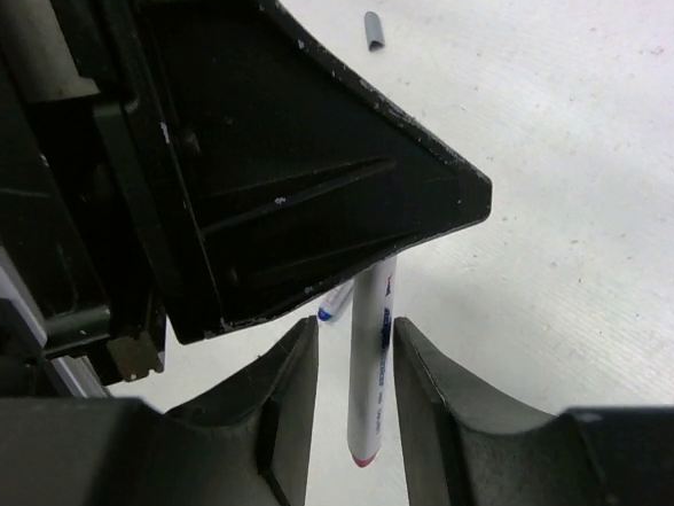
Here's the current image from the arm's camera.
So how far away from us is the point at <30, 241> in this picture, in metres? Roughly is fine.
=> It's roughly 0.07 metres from the lens.
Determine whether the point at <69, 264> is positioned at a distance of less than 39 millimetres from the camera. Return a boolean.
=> False
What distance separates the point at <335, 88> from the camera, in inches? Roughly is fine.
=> I'd say 4 inches.
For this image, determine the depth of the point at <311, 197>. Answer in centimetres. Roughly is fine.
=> About 10 centimetres from the camera.
